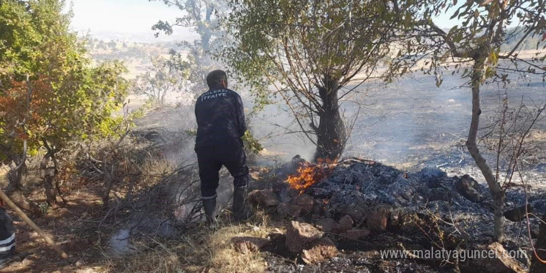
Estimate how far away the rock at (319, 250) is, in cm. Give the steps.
Opposite edges: (300, 258), (335, 244)
Actual span ≈ 37.8 cm
Span in pixels = √((335 − 300)² + (258 − 244)²) = 38 px
Focal length ≈ 310 px
Depth = focal length × actual span ÷ span in pixels = 310 × 37.8 ÷ 38 = 308.4 cm
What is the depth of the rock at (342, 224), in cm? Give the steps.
Opposite edges: (332, 229), (353, 220)
Actual span ≈ 25.7 cm
Span in pixels = √((353 − 332)² + (229 − 220)²) = 23 px
Depth = focal length × actual span ÷ span in pixels = 310 × 25.7 ÷ 23 = 346.4 cm
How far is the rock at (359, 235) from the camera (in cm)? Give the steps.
Opposite edges: (344, 234), (370, 234)
Actual span ≈ 27.6 cm
Span in pixels = 370 − 344 = 26 px
Depth = focal length × actual span ÷ span in pixels = 310 × 27.6 ÷ 26 = 329.1 cm
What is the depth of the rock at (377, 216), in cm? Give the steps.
Opposite edges: (378, 204), (378, 231)
Actual span ≈ 30.6 cm
Span in pixels = 231 − 204 = 27 px
Depth = focal length × actual span ÷ span in pixels = 310 × 30.6 ÷ 27 = 351.3 cm
